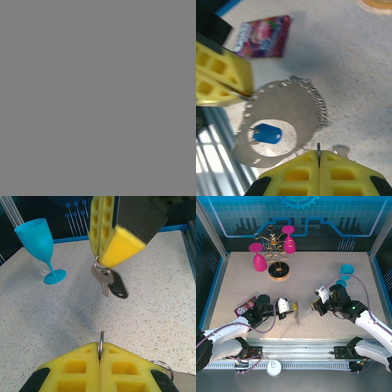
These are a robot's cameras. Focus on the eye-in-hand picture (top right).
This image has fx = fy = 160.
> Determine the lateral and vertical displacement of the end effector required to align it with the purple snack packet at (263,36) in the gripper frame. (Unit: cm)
13.6 cm to the left; 3.9 cm up
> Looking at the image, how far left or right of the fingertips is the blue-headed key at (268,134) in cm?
6.2 cm to the left
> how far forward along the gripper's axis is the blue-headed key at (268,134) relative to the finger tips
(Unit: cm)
approx. 8.8 cm
